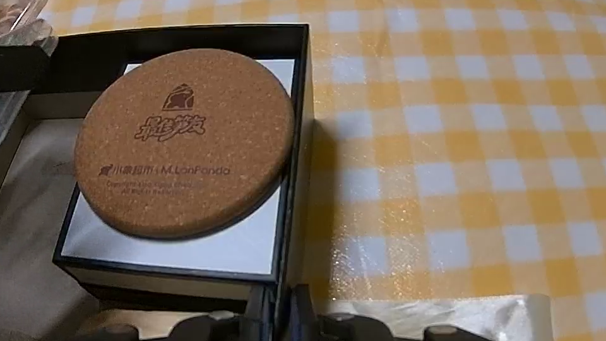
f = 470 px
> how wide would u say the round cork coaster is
0.096 metres.
